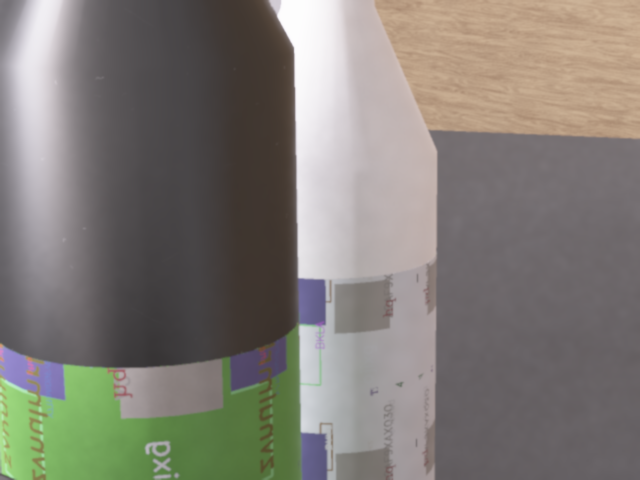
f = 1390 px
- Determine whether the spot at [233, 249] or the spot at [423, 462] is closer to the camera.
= spot at [233, 249]
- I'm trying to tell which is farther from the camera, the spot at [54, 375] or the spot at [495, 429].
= spot at [495, 429]
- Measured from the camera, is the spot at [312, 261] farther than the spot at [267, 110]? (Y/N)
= Y.
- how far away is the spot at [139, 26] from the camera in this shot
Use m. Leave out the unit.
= 0.347
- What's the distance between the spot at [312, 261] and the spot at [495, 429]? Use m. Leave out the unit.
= 0.304
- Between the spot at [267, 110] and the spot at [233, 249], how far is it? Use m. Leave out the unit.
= 0.038
